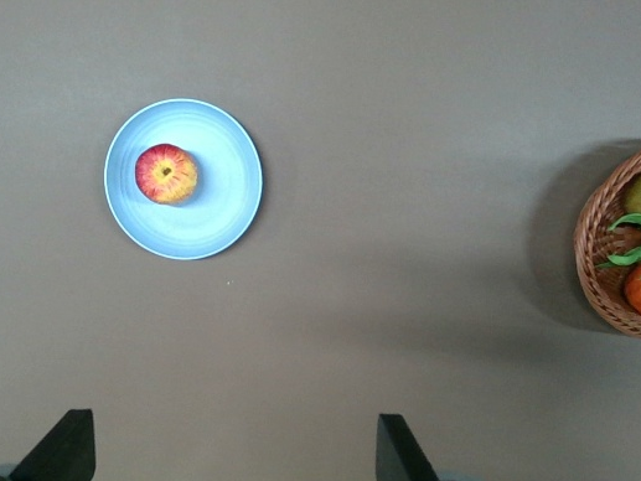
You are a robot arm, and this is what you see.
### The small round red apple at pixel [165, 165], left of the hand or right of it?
Left, that's it.

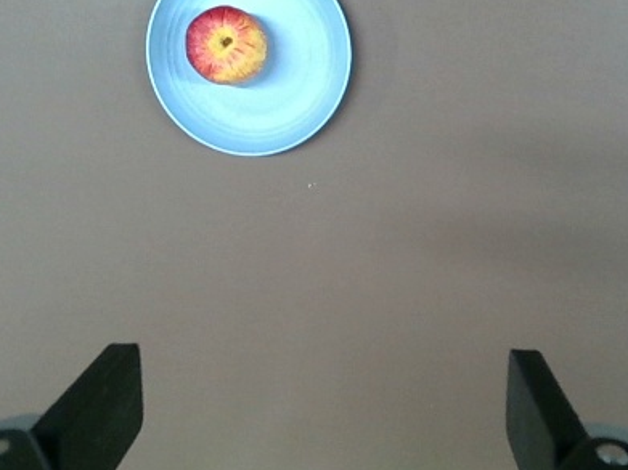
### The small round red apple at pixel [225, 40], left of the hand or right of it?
Left, that's it.

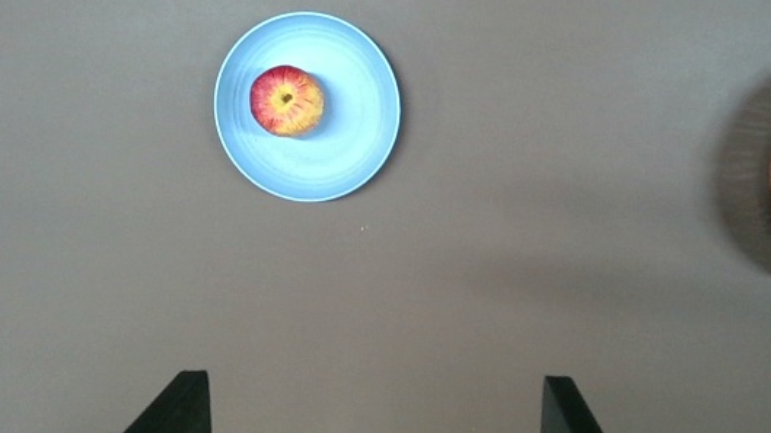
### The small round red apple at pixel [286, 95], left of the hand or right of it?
Left, that's it.

